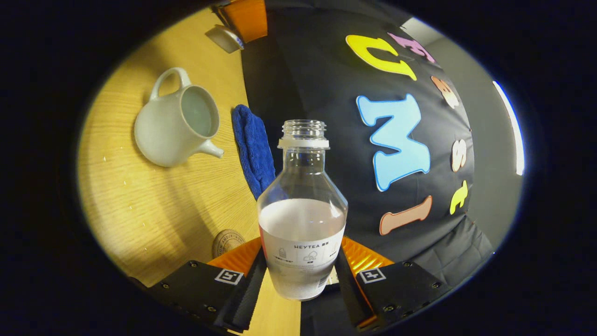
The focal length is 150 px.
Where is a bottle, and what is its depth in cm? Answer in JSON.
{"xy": [301, 202], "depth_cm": 8.2}
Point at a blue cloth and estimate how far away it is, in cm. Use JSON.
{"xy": [245, 134], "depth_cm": 32.3}
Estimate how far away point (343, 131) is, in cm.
41.5
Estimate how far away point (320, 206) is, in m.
0.082
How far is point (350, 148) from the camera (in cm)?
42.7
